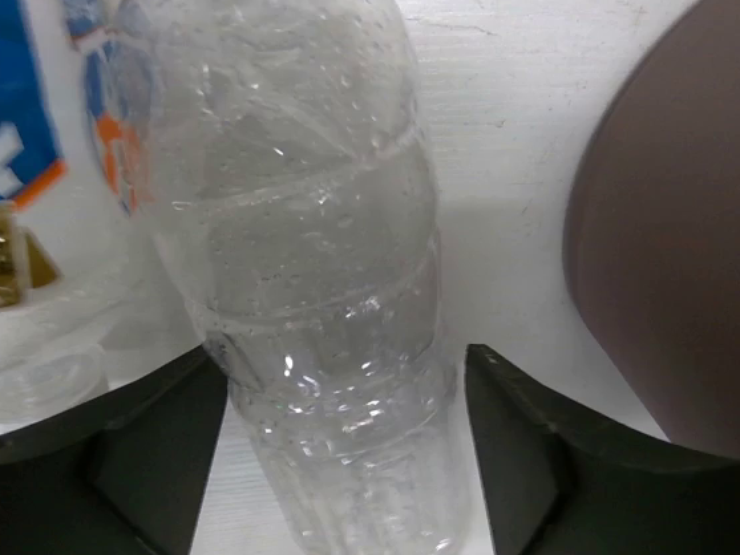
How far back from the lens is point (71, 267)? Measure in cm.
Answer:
8.9cm from the camera.
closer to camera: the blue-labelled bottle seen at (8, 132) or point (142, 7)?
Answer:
the blue-labelled bottle seen at (8, 132)
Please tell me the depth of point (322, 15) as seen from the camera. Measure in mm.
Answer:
About 116mm from the camera.
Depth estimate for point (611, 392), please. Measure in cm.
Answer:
22.3cm or so.
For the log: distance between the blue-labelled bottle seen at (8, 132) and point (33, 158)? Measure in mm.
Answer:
They're about 5mm apart.
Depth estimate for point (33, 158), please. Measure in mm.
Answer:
The depth is 80mm.
